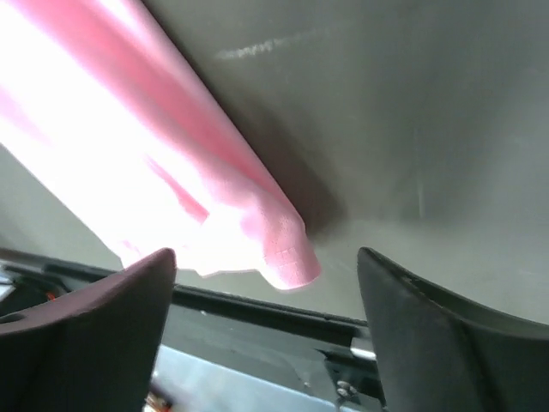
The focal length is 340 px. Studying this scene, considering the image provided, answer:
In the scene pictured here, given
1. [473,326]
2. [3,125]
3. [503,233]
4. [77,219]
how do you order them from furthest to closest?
1. [77,219]
2. [3,125]
3. [503,233]
4. [473,326]

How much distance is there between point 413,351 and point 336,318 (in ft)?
0.520

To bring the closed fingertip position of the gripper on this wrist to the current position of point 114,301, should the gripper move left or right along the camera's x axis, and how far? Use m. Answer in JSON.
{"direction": "left", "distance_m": 0.040}

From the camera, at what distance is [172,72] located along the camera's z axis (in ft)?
0.470

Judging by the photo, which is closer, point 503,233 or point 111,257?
point 503,233

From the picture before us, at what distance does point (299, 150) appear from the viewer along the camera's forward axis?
0.503 feet

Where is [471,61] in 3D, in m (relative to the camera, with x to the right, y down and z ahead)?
(0.061, -0.045, 0.102)

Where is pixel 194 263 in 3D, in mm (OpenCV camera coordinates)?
(-53, 36, 224)

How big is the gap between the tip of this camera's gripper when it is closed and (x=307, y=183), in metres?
0.041

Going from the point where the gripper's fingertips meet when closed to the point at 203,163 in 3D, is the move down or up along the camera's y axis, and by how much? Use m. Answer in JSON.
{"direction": "up", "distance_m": 0.041}

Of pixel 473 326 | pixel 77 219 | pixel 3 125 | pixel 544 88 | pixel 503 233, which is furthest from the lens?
pixel 77 219

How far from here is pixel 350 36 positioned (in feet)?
0.368

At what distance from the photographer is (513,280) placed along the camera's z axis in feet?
0.493

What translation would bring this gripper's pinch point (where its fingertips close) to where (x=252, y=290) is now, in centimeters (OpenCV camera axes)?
(-1.3, 4.4, 11.4)

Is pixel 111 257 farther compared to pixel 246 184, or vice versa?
pixel 111 257

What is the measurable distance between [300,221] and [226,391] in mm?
427

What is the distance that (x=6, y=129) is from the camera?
0.205 metres

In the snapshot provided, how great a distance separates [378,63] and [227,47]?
0.196 feet

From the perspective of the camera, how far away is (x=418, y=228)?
0.154 m

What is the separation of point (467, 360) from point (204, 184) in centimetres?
12.3

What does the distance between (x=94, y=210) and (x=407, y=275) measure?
0.211 meters

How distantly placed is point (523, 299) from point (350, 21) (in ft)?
0.481

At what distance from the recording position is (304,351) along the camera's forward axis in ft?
0.950

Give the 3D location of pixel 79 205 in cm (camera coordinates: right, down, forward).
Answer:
(-13.6, -0.2, 23.3)

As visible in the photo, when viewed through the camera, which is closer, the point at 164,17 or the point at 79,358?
the point at 79,358

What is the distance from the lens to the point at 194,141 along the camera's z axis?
15.4 centimetres

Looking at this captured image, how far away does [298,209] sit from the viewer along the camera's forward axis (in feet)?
0.590
